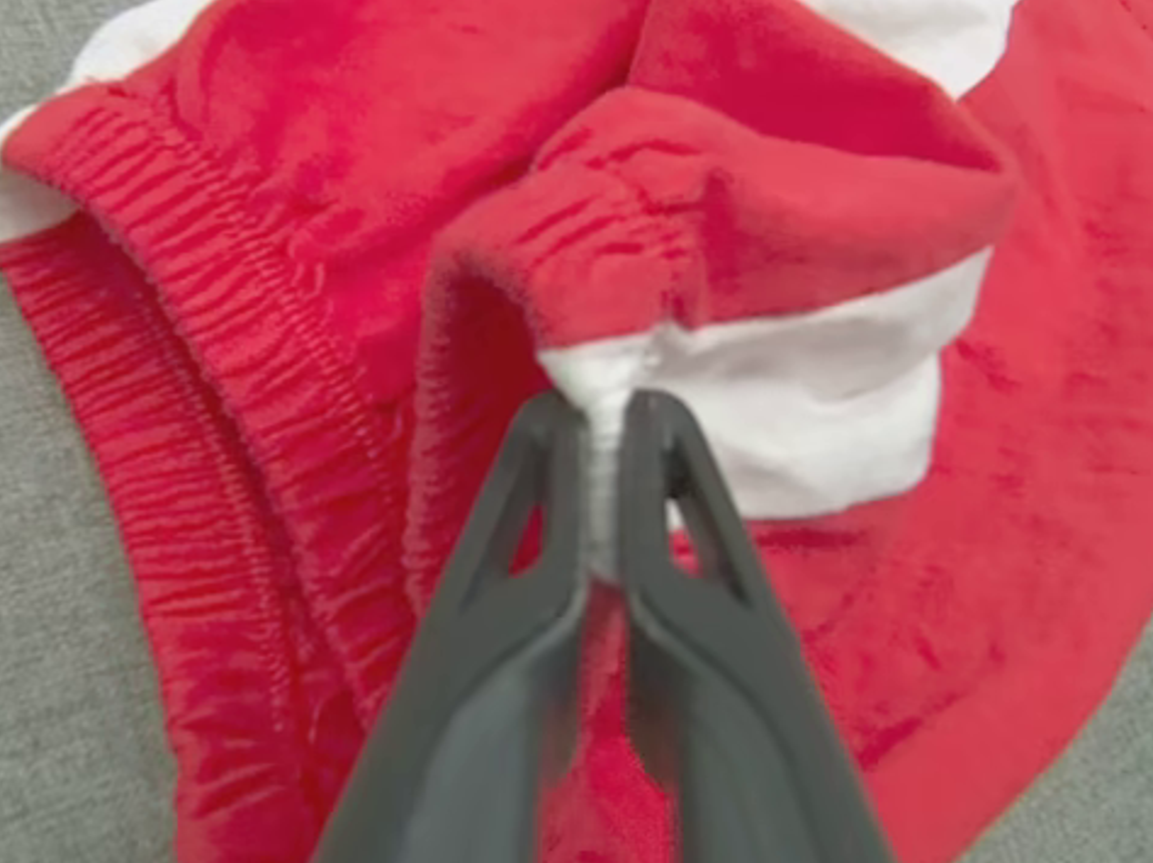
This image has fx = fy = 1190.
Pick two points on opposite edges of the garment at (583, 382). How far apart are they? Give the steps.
Physical size ≈ 18.1 cm
Edges: (103, 27), (1069, 741)
Apparent size = √((1069 - 103)² + (741 - 27)²) = 1201 px
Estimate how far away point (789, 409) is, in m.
0.128
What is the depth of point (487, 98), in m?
0.182
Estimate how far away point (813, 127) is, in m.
0.163
